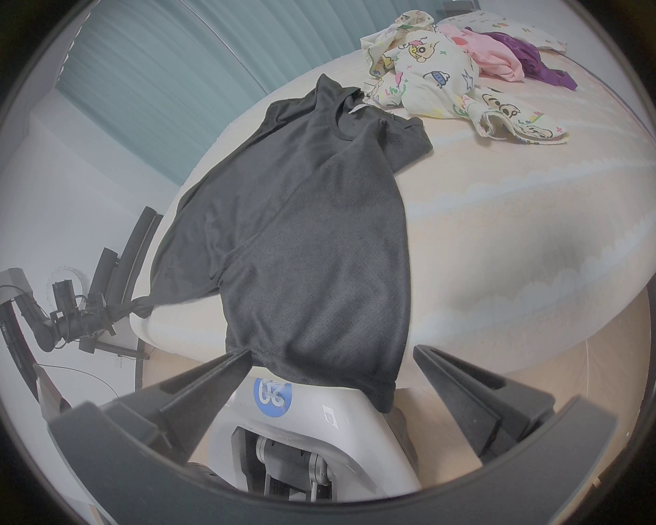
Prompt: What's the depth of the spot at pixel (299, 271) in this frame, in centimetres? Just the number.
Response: 12.3

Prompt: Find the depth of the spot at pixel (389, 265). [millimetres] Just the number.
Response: 99

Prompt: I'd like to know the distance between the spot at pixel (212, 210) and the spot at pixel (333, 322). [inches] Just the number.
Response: 12.3

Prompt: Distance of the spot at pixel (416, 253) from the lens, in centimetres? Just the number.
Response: 10.3

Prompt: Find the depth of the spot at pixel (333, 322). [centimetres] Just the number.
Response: 10.1

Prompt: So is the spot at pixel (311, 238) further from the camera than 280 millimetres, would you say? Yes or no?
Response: No.

